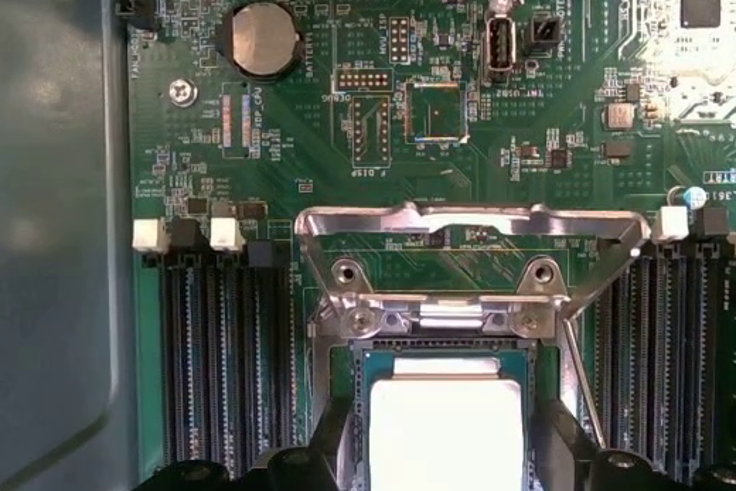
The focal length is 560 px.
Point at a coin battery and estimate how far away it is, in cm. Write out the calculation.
Position in the image: (263, 40)
Edges: (230, 8), (290, 68)
Span in the image = √((290 - 230)² + (68 - 8)²) = 85 px
Actual span ≈ 2.4 cm
Distance from the camera = focal length × actual span / span in the image = 560 × 2.4 / 85 = 15.8 cm
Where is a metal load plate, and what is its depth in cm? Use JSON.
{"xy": [467, 249], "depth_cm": 16.0}
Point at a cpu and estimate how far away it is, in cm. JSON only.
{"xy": [446, 453], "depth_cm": 15.5}
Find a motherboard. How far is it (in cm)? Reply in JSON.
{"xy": [432, 106], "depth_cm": 15.8}
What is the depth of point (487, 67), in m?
0.15
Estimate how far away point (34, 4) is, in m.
0.13
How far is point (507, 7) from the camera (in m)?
0.14
